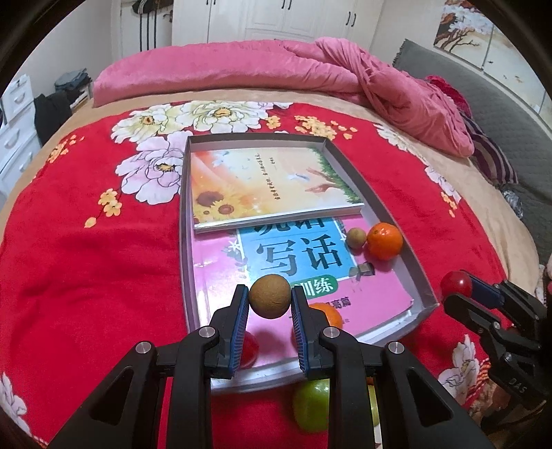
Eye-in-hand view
1. How much distance separates the camera from pixel 417,338? Give it in mm. Roughly is fine.
Pixel 417,338 lies at roughly 172 millimetres from the camera.
2. What's the distance to pixel 294,369 from the camera position? Give it in mm. Roughly is fine.
From the lens, pixel 294,369 is about 142 millimetres away.
3. Depth to pixel 370,197, please. Give it in mm. Roughly is fine.
The estimated depth of pixel 370,197 from the camera is 257 millimetres.
4. Which object, pixel 269,117 or pixel 203,99, has more distance to the camera?
Between pixel 269,117 and pixel 203,99, the one lying at greater depth is pixel 203,99.
